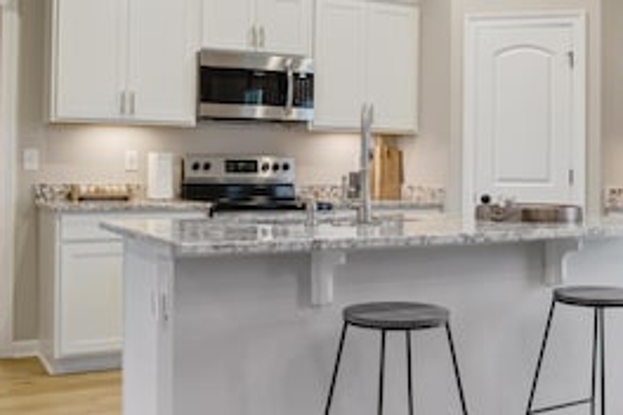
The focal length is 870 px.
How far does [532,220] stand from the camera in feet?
9.93

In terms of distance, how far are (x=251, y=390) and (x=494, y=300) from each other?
962 mm

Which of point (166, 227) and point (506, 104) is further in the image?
point (506, 104)

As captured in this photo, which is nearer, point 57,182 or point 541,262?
point 541,262

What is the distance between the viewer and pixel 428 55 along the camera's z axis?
5.77m

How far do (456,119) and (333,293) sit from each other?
10.0 feet

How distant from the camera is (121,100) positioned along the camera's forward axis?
5.05m

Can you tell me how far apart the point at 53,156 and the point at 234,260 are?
9.58ft

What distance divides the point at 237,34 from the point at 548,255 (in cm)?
285

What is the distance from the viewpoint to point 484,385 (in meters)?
3.04

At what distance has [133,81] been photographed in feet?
16.7

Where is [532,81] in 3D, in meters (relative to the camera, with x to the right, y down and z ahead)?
(1.39, -0.79, 5.38)

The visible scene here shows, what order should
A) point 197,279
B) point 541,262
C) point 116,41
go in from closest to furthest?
point 197,279
point 541,262
point 116,41

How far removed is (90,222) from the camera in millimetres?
4795

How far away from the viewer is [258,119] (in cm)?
535

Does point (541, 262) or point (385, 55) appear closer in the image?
point (541, 262)

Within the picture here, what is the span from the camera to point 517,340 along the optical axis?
310 centimetres

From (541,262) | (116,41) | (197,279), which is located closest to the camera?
(197,279)

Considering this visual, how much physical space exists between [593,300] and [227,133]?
3.30 m

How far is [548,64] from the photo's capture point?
533 centimetres

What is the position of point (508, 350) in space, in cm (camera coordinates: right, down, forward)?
(72, 52, 308)

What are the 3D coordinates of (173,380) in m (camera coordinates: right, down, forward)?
(-0.39, 0.50, 2.53)

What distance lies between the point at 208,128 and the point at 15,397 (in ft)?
6.66
